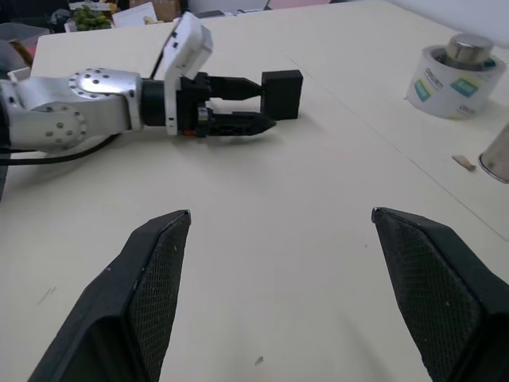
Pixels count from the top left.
Edge to edge, how wide is the box near (282,93)? Round it. 5 centimetres
Distance of the box near (282,93) from the lens? Round it. 36 centimetres
